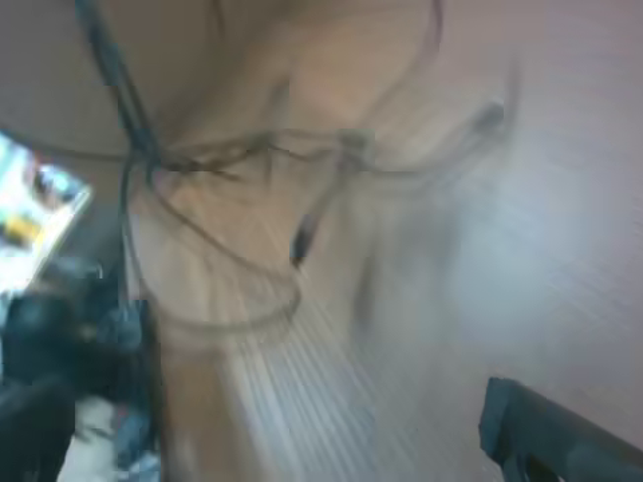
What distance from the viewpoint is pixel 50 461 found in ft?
0.264

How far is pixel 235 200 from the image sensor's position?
1.869 feet

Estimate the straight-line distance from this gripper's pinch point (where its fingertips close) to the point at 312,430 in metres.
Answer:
0.237

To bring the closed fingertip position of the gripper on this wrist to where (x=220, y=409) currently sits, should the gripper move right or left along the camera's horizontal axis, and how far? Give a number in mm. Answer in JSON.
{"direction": "left", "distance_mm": 84}

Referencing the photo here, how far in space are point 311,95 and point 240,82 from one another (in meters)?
0.276

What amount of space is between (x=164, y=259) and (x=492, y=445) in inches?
23.88

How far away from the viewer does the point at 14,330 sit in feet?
1.241

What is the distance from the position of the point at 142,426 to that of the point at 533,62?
1.544ft

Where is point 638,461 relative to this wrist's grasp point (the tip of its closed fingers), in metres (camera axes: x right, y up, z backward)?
(0.052, 0.004, 0.030)

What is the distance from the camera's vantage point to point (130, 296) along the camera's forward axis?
66.1 centimetres

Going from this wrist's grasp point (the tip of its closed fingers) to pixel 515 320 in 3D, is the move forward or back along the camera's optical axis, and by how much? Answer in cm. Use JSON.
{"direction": "forward", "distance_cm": 16.0}

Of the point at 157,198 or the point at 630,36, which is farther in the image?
the point at 157,198

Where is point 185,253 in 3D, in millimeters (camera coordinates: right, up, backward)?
(-191, -18, -594)

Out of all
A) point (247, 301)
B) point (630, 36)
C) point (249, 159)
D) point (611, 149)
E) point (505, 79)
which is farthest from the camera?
point (249, 159)

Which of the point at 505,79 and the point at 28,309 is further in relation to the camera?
the point at 28,309

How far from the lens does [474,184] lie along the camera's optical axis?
320mm

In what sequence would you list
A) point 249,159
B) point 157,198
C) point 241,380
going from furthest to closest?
point 157,198, point 249,159, point 241,380

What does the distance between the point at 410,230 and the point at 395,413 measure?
0.133m

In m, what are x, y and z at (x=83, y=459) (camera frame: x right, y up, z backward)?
(-0.242, -0.224, -0.421)

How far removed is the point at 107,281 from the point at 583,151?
2.354m

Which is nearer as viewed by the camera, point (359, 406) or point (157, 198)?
point (359, 406)

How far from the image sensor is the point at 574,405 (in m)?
0.217

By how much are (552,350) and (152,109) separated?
83.0 cm

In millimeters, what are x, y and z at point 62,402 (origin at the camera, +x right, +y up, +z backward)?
(-54, -33, -85)

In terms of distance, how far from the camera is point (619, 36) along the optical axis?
299mm

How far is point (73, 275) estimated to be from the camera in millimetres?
2384

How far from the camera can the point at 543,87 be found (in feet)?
1.051
